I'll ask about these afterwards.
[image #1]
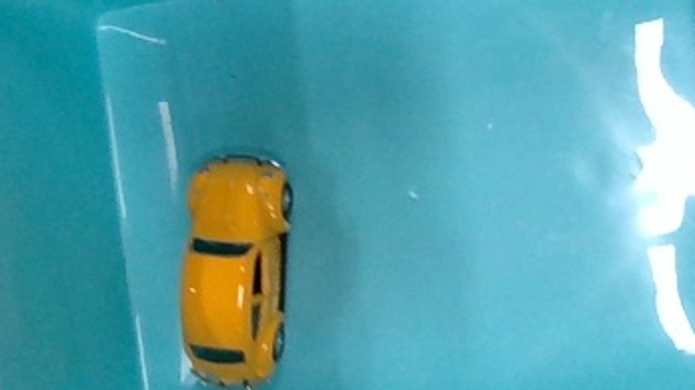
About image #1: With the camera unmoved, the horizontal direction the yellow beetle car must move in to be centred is right.
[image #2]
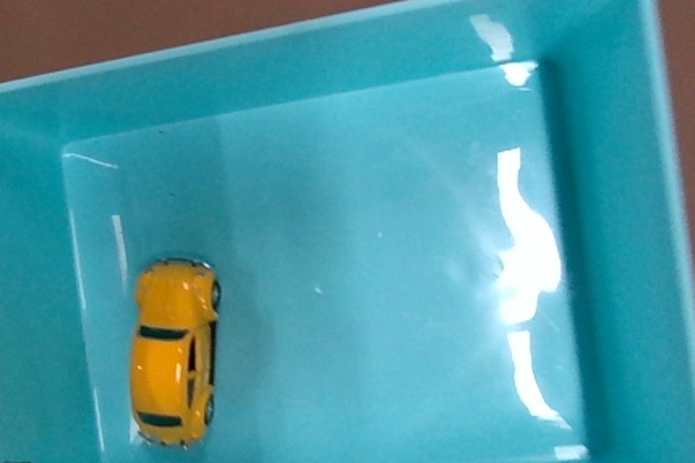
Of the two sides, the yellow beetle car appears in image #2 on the left.
